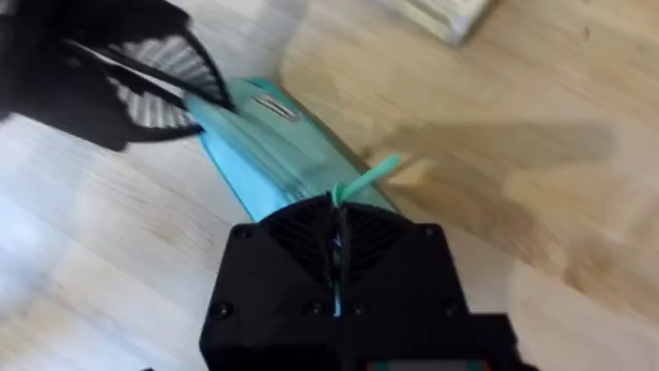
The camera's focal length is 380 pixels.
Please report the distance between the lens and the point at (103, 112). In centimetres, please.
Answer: about 19.9 centimetres
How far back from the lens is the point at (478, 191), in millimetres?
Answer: about 295 millimetres
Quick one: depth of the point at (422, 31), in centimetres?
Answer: about 29.8 centimetres
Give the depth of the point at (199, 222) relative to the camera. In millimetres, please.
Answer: about 331 millimetres
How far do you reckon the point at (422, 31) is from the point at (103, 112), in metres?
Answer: about 0.231 metres
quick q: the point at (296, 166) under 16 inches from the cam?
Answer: yes
